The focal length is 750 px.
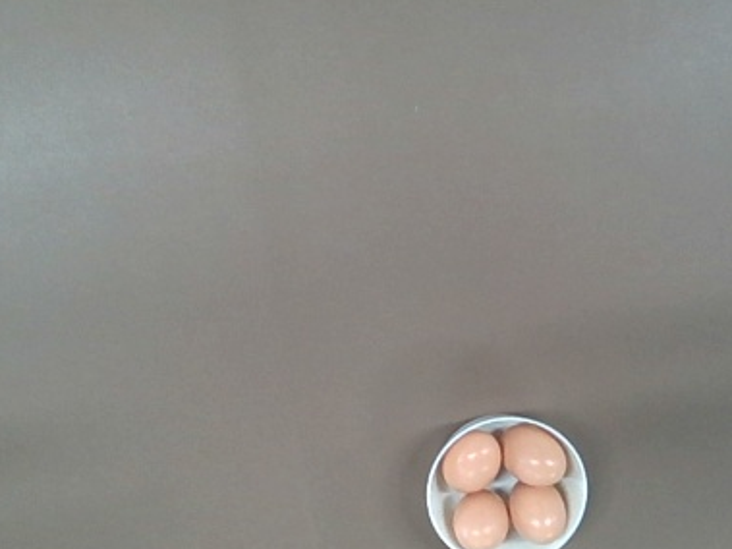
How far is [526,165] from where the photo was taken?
0.553m

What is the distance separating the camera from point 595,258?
0.559 metres

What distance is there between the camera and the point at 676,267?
1.833 ft

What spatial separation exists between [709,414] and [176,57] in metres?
0.484

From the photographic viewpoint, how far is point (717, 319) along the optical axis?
1.846ft

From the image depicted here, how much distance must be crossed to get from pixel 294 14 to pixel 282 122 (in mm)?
75

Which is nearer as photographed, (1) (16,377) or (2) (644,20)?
(2) (644,20)

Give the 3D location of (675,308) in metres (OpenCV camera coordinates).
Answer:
(0.236, 0.026, 0.562)

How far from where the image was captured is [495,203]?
55.6cm

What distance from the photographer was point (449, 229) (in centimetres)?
55.9

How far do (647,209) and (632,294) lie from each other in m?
0.064

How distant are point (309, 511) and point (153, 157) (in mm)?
297

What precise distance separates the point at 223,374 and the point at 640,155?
0.353 meters

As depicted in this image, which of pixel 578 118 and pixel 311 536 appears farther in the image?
pixel 311 536

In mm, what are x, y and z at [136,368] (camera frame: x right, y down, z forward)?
(-177, 73, 577)

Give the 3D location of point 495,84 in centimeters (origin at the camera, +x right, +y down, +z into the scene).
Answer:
(9.4, -13.7, 54.7)

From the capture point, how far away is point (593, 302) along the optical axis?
56.3cm

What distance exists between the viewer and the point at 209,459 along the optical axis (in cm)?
58.4

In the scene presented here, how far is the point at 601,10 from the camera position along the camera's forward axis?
539 millimetres

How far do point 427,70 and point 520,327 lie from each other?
201 millimetres

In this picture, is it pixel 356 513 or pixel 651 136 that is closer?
pixel 651 136
